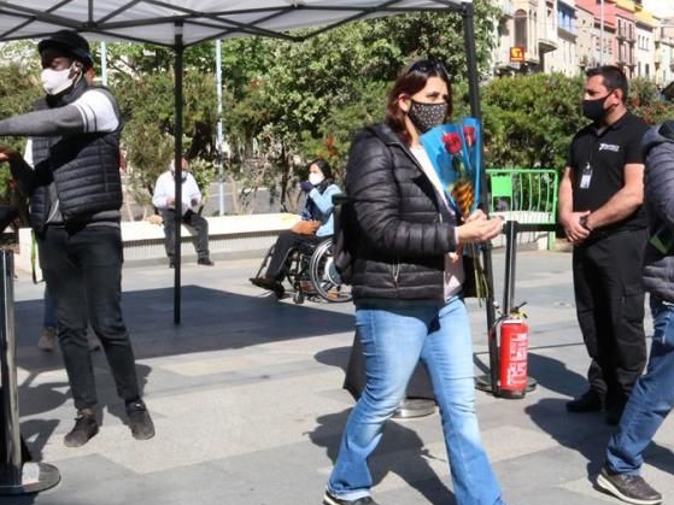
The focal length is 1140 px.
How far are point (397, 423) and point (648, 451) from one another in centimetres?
133

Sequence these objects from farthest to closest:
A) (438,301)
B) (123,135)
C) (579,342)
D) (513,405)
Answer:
(123,135) > (579,342) > (513,405) > (438,301)

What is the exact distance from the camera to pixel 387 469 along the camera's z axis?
5325 mm

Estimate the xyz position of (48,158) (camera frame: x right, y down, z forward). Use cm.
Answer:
(-144, -47, 563)

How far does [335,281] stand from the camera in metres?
11.0

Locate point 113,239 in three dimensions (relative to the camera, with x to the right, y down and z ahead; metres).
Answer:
(-1.12, -0.07, 5.68)

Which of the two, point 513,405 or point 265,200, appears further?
point 265,200

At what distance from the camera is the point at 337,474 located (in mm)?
4591

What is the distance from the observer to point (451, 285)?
14.2 ft

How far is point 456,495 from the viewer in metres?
4.44

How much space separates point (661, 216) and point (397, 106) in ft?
3.84

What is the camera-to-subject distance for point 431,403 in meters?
6.47

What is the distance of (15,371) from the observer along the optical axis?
4972 mm

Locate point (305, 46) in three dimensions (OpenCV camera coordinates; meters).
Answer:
(-0.58, -3.77, 20.87)

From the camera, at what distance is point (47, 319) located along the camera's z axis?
8.43 m

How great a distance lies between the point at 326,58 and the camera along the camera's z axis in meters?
20.8

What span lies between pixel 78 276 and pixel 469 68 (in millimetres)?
2729

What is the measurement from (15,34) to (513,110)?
1143 centimetres

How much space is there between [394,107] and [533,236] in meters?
13.7

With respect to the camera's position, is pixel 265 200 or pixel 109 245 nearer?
pixel 109 245

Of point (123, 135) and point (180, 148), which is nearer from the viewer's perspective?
point (180, 148)

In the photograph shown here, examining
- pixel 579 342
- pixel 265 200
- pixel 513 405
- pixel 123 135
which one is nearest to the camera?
pixel 513 405

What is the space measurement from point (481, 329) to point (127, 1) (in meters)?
3.92
